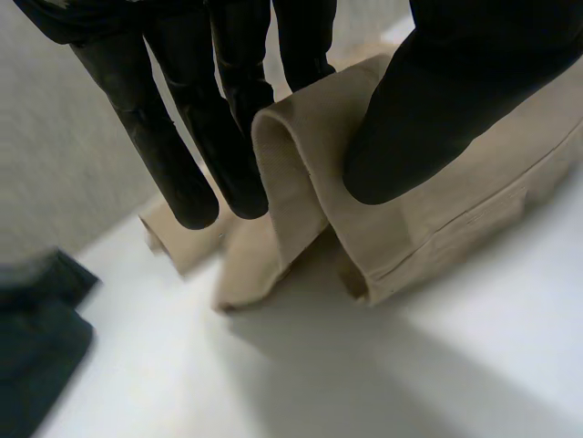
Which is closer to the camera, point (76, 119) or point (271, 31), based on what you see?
point (76, 119)

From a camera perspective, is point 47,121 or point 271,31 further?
point 271,31

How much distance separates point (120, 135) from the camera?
0.63 meters

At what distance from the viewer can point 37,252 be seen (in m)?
0.61

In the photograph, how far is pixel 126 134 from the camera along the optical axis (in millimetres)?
639

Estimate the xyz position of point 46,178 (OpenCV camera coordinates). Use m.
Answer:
(-0.411, -0.073, 0.593)

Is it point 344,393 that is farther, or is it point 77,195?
point 77,195

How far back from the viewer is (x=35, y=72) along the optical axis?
55.8cm

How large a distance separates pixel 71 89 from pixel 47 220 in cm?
22.3

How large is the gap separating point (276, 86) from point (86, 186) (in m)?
0.42

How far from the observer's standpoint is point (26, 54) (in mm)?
548

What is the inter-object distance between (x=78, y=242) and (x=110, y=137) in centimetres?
19.5

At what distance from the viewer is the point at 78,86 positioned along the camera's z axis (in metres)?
0.59

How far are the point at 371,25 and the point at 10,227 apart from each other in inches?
33.50

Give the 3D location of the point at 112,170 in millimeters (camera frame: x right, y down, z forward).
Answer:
(-323, -93, 639)

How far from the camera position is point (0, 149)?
55.6 centimetres

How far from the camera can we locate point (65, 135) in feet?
1.95
